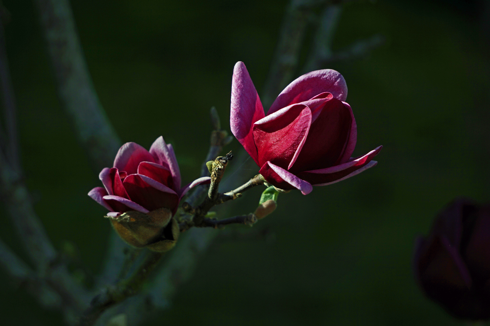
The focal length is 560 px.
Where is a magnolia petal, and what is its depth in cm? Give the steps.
Location: (244, 109)
Edges: (239, 61), (257, 164)
Apparent size = √((257 − 239)² + (164 − 61)²) = 105 px
Real size ≈ 7.0 cm
Distance from the camera = focal length × real size / apparent size = 560 × 7.0 / 105 = 37.3 cm
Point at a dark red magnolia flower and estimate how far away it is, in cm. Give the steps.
Location: (299, 131)
Edges: (231, 96), (372, 166)
Apparent size = √((372 − 231)² + (166 − 96)²) = 157 px
Real size ≈ 10.3 cm
Distance from the camera = focal length × real size / apparent size = 560 × 10.3 / 157 = 36.7 cm
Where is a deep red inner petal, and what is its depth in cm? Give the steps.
Location: (325, 139)
Edges: (307, 170), (343, 104)
Apparent size = √((343 − 307)² + (170 − 104)²) = 75 px
Real size ≈ 4.8 cm
Distance from the camera = focal length × real size / apparent size = 560 × 4.8 / 75 = 35.8 cm
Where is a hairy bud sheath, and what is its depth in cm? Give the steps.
Location: (147, 229)
Edges: (105, 216), (179, 233)
Apparent size = √((179 − 105)² + (233 − 216)²) = 76 px
Real size ≈ 5.3 cm
Distance from the camera = focal length × real size / apparent size = 560 × 5.3 / 76 = 39.1 cm
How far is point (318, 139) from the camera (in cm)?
36.1
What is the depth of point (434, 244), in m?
0.504
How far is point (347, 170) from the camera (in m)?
0.357
